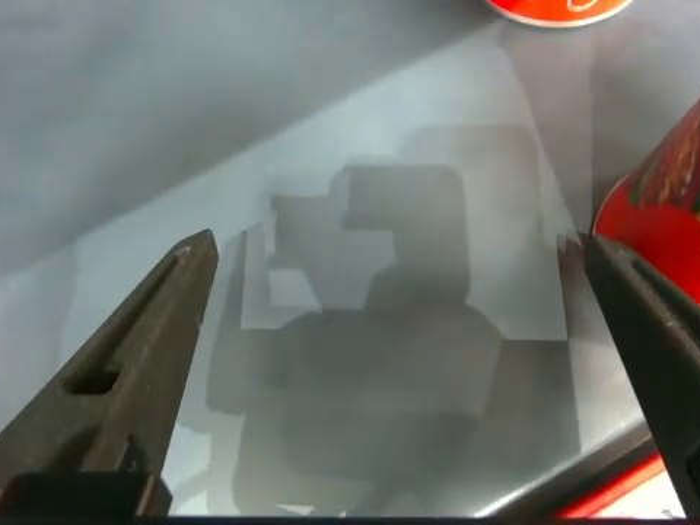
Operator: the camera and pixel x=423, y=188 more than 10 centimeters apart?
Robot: Yes.
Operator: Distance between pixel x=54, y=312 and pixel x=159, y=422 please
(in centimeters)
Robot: 9.3 centimeters.
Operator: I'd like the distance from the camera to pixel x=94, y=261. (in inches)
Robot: 6.5 inches.
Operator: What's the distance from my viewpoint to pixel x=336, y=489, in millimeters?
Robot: 131 millimeters.
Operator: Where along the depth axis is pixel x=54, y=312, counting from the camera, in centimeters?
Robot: 16.0 centimeters.
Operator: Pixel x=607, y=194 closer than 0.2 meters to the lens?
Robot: Yes.
